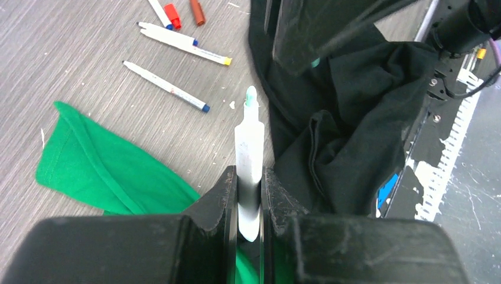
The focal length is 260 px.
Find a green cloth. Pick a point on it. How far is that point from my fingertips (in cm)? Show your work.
Where the fingertips would meet: at (246, 174), depth ≈ 14.9 cm
Green cloth: at (94, 167), depth ≈ 29.7 cm
Ahead = object depth - fingertip depth = 29.7 - 14.9 = 14.8 cm
Right of the fingertips ≈ -18.0 cm
Down from the fingertips ≈ 1.0 cm
Distance = √(ahead² + right² + down²) = √(14.8² + (-18.0)² + 1.0²) = 23.3 cm
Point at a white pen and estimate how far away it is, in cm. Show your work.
Position in the image: (160, 83)
Opposite edges: (122, 61), (208, 109)
Span in pixels = √((208 - 122)² + (109 - 61)²) = 98 px
Physical span ≈ 13.2 cm
Depth = focal length · physical span / span in pixels = 260 · 13.2 / 98 = 35.0 cm
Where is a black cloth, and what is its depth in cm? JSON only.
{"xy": [345, 107], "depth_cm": 31.2}
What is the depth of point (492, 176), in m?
0.37
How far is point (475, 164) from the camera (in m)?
0.37
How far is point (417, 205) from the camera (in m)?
0.35
